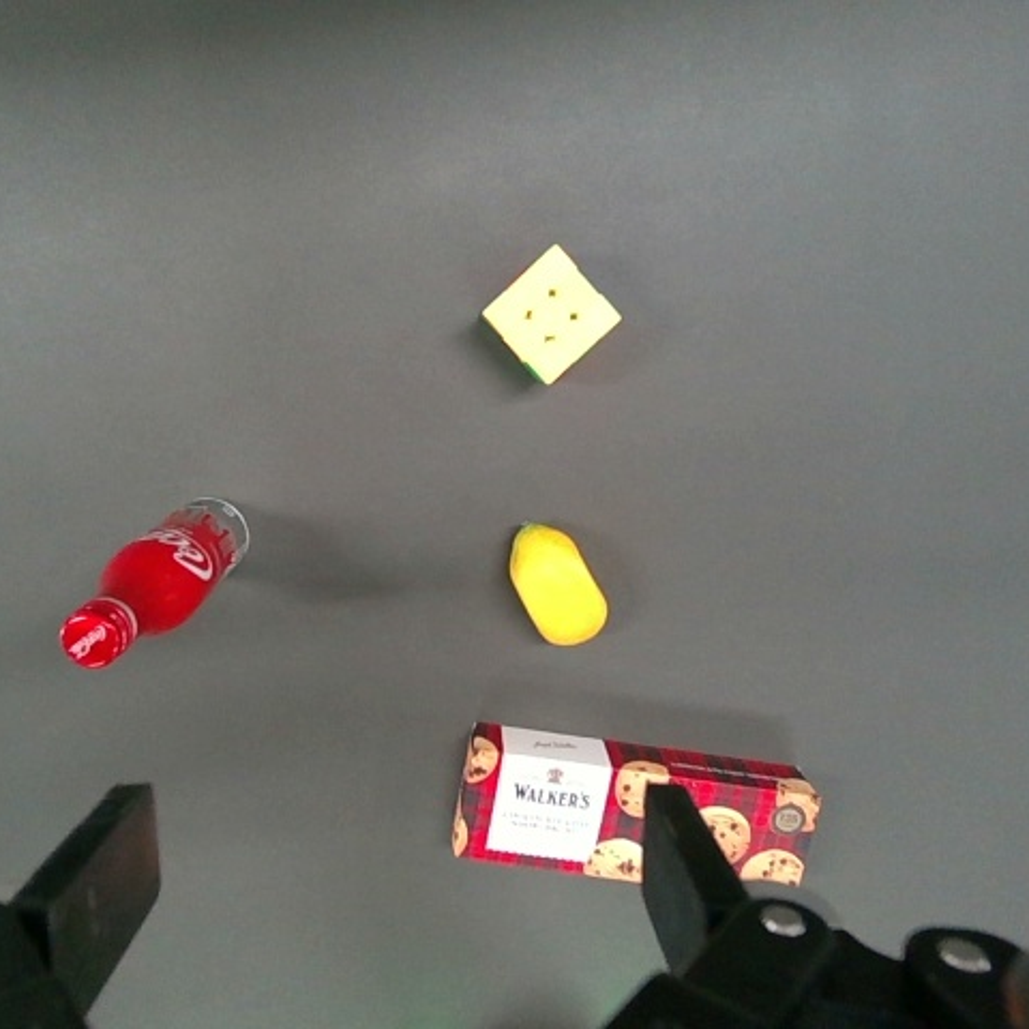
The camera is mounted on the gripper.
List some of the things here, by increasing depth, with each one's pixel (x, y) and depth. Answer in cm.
- red soda bottle: [161, 577]; 42.9 cm
- yellow sponge: [552, 316]; 46.5 cm
- yellow lemon: [547, 571]; 50.8 cm
- red plaid cookie box: [564, 802]; 54.9 cm

